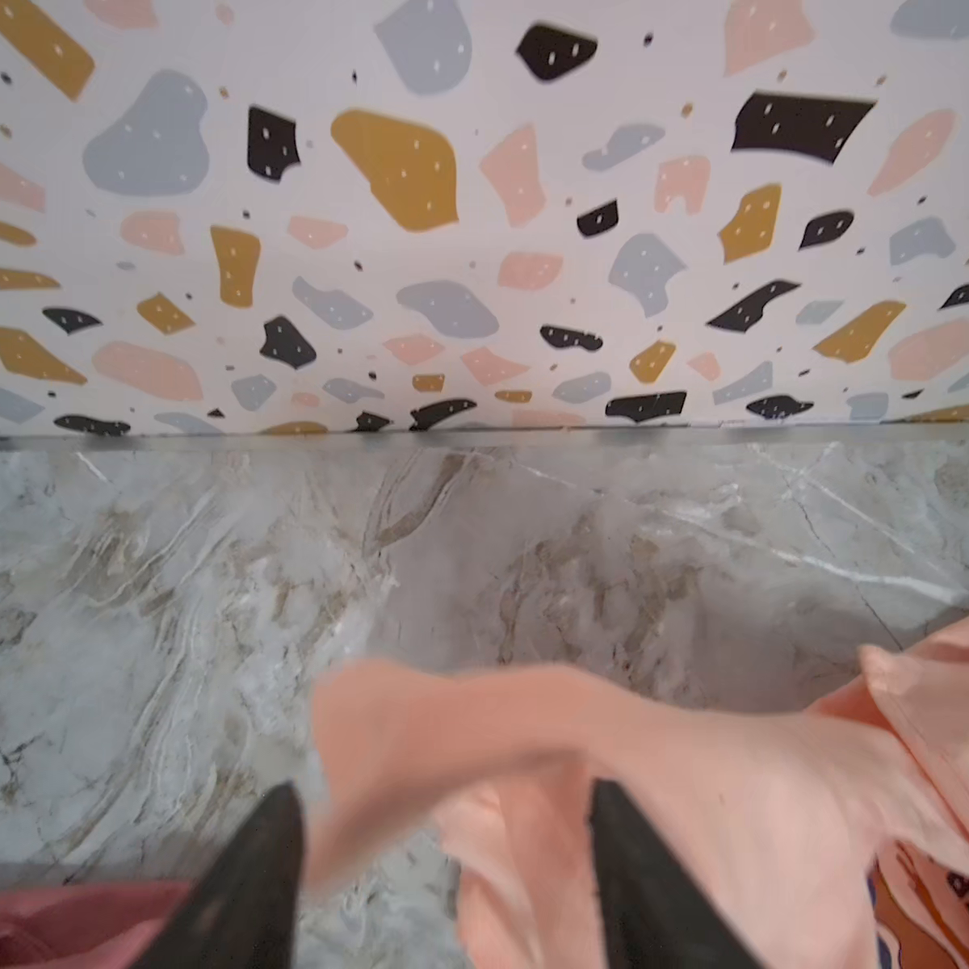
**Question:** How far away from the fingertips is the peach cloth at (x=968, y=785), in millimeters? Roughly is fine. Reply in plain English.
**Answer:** It measures 239 mm.

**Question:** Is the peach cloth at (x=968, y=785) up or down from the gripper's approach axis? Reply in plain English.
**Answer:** Move down.

